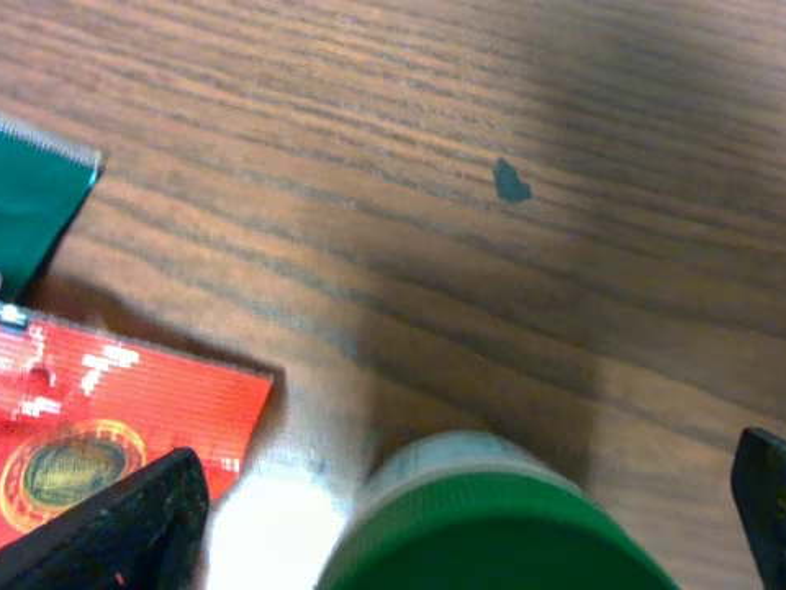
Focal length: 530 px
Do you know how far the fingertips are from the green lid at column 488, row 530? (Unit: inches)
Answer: It's 0.7 inches.
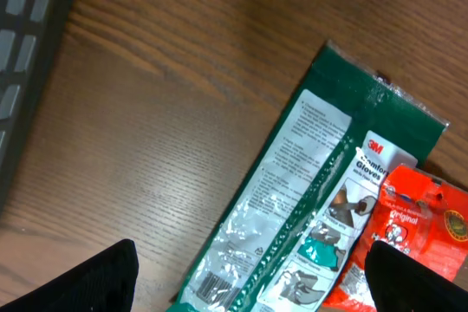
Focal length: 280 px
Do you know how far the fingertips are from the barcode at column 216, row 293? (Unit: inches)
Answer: It's 8.4 inches.
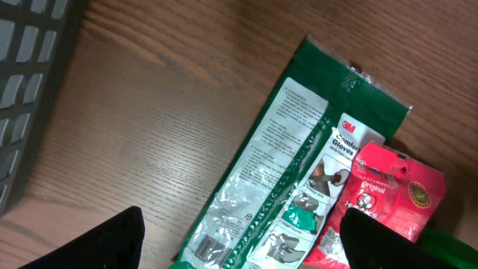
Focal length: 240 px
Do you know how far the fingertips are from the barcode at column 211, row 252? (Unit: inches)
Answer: It's 8.4 inches.
